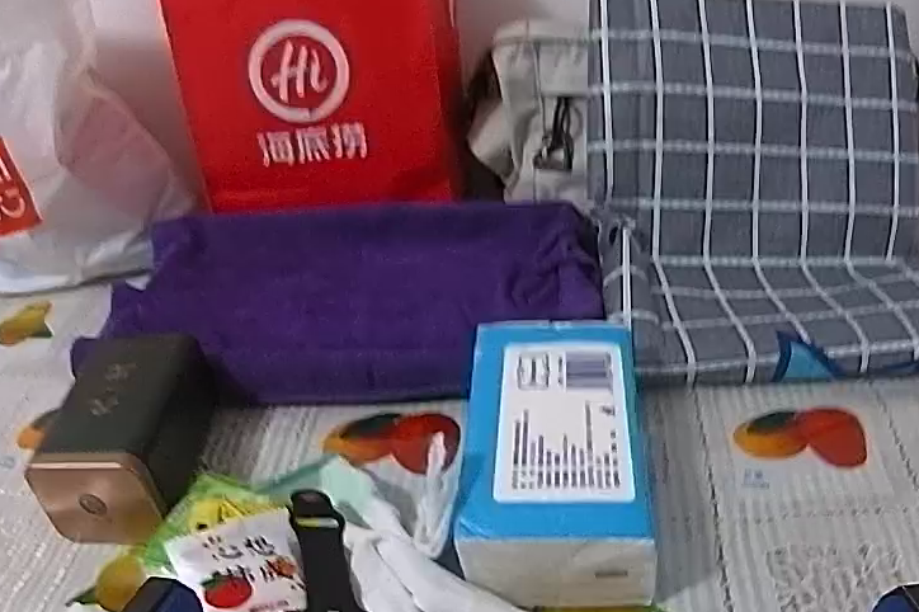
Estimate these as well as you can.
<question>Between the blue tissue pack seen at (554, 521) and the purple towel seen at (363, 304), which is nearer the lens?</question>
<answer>the blue tissue pack</answer>
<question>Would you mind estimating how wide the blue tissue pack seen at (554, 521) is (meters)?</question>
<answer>roughly 0.087 m</answer>
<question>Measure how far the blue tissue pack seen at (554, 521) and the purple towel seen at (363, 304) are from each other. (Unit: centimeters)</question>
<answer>roughly 29.5 cm</answer>
